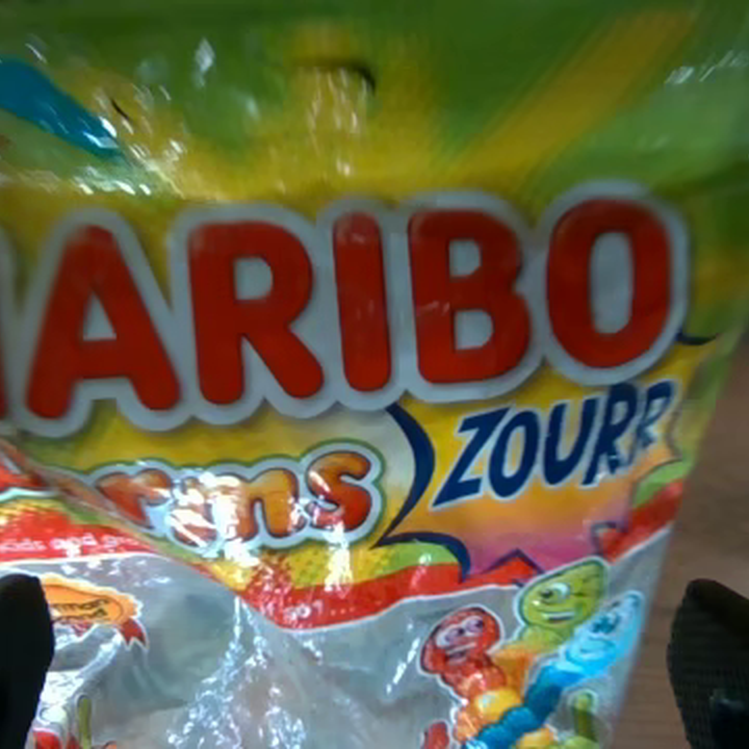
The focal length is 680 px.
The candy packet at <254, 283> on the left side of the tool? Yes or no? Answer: yes
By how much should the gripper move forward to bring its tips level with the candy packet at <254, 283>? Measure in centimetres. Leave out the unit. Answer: 1.1
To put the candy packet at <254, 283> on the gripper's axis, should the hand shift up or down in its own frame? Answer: up
